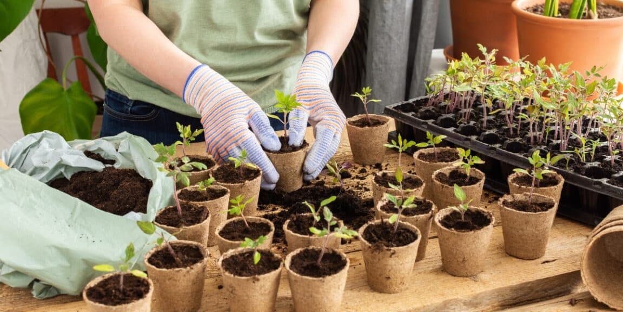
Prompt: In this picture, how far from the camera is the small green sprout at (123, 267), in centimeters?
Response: The depth is 94.5 cm.

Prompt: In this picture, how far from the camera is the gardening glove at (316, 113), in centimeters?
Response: The depth is 135.7 cm.

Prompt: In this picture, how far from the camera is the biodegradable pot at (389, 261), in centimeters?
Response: The depth is 102.3 cm.

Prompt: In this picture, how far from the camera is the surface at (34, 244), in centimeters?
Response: The depth is 103.1 cm.

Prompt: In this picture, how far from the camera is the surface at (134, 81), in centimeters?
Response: The depth is 149.4 cm.

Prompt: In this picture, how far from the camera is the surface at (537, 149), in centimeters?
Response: The depth is 122.8 cm.

